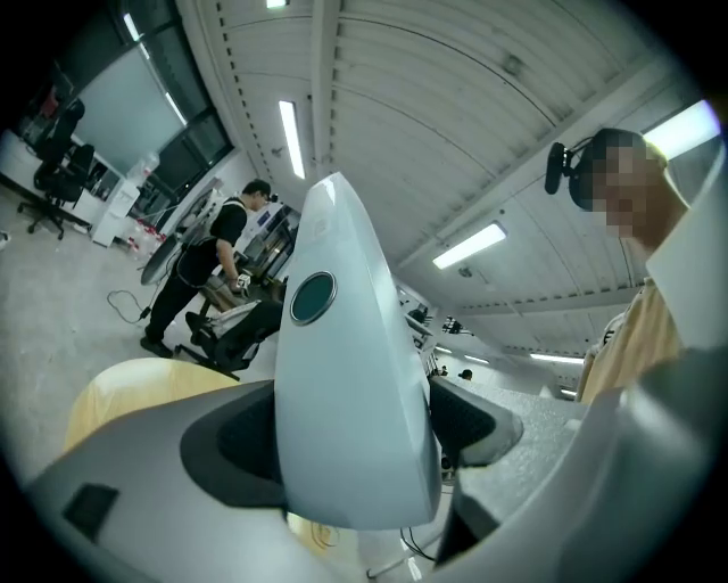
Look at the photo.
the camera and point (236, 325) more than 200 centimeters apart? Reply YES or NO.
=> NO.
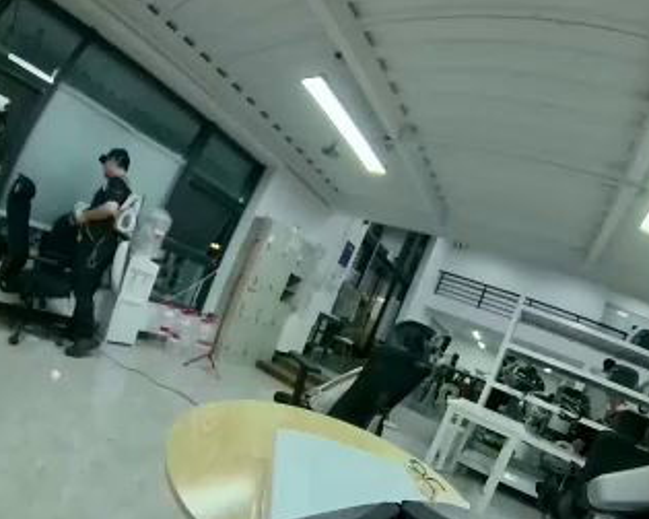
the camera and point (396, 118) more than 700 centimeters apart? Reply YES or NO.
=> NO.
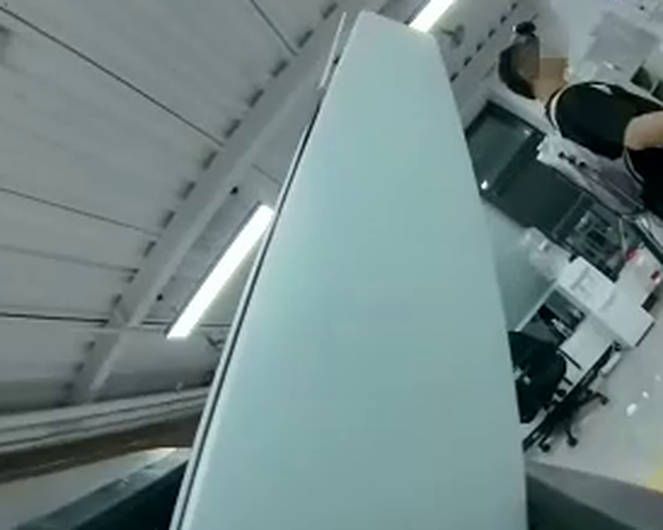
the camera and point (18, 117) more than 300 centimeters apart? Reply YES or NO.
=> NO.
